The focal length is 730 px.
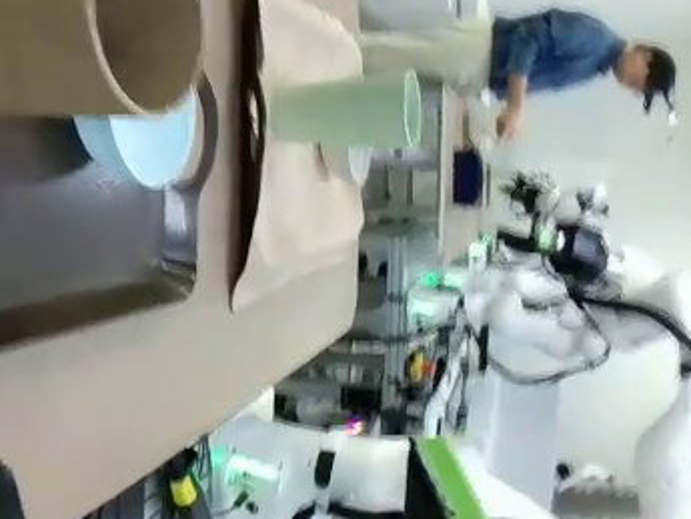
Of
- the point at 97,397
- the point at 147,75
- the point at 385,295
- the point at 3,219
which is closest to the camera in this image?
the point at 147,75

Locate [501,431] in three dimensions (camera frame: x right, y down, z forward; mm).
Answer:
(595, 649, 2662)

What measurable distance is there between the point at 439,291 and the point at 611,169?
258.9cm

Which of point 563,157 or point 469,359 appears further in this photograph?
point 563,157

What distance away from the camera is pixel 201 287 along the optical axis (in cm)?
68.0

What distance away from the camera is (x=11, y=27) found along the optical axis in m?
0.244

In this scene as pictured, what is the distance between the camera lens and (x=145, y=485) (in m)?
0.839

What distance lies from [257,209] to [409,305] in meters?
1.834

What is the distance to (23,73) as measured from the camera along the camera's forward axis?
25.5 centimetres

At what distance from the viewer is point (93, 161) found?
494 millimetres

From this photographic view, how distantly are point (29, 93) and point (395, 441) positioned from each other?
35.92 inches

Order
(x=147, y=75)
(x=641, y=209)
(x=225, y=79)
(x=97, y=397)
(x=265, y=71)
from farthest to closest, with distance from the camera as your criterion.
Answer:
(x=641, y=209), (x=265, y=71), (x=225, y=79), (x=97, y=397), (x=147, y=75)

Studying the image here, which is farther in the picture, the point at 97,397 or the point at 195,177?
the point at 195,177

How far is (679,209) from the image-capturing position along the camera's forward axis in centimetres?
465.3

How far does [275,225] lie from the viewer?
813 mm

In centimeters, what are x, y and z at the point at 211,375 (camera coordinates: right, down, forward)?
(-13.2, 11.7, 71.1)

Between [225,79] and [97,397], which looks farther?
[225,79]

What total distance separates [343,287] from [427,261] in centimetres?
174.4

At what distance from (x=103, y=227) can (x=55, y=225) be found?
0.059 metres

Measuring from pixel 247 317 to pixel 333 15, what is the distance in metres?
0.498

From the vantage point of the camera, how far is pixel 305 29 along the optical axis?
0.870 meters

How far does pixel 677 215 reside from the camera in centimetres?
466.2

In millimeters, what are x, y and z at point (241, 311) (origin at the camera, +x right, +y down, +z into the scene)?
(-111, 56, 773)
